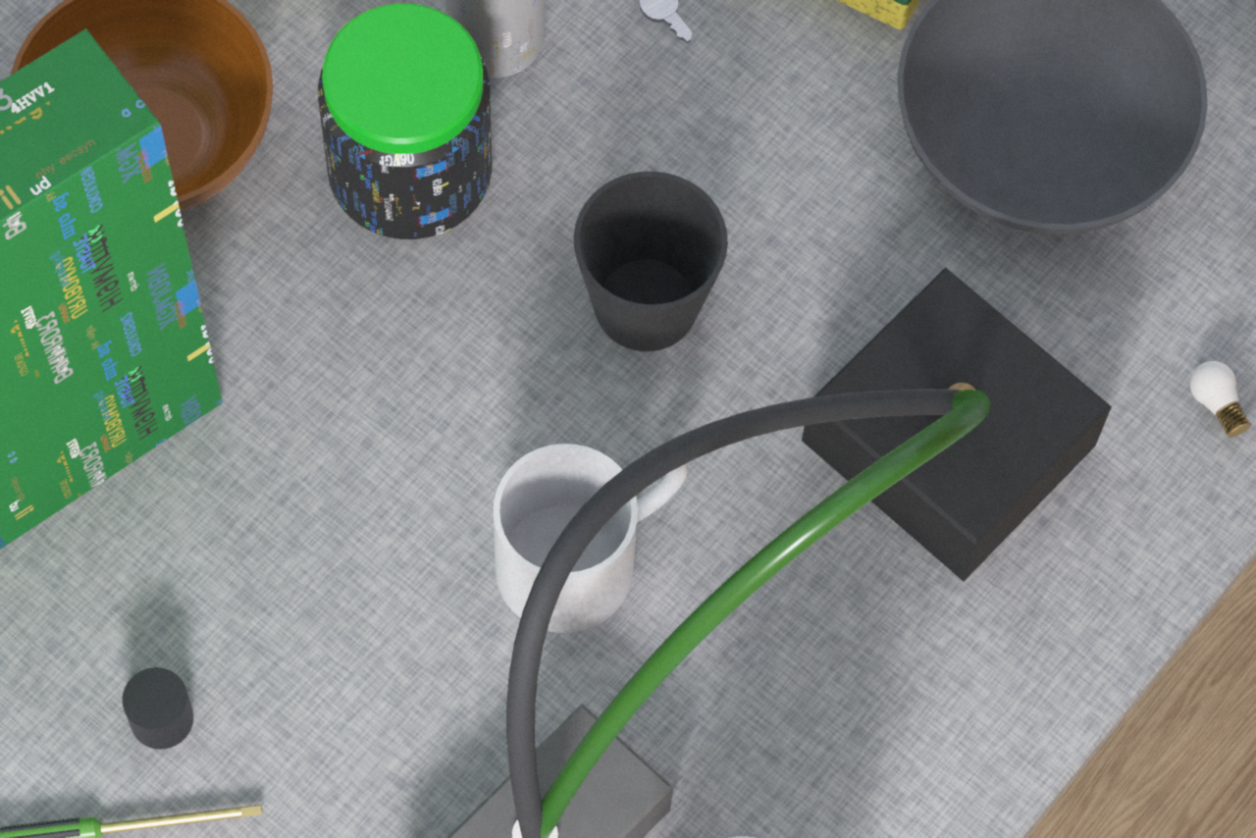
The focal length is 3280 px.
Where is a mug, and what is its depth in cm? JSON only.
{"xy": [543, 515], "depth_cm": 166.5}
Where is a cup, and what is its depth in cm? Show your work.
Location: (649, 256)
Opposite edges: (604, 332), (681, 178)
Size in pixels = sqrt((681 - 604)^2 + (332 - 178)^2) = 172 px
Actual size ≈ 9.1 cm
Distance = focal length * actual size / size in pixels = 3280 * 9.1 / 172 = 173.5 cm
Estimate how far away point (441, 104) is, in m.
1.64
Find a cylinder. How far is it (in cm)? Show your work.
Location: (158, 707)
Opposite edges: (145, 669), (171, 747)
Size in pixels = sqrt((171 - 145)^2 + (747 - 669)^2) = 82 px
Actual size ≈ 4.2 cm
Distance = focal length * actual size / size in pixels = 3280 * 4.2 / 82 = 168.0 cm
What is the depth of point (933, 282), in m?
1.67
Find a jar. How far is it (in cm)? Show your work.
Location: (405, 121)
Opposite edges: (320, 123), (489, 118)
Size in pixels = sqrt((489 - 320)^2 + (123 - 118)^2) = 169 px
Actual size ≈ 8.5 cm
Distance = focal length * actual size / size in pixels = 3280 * 8.5 / 169 = 165.0 cm
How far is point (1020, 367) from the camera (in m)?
1.65
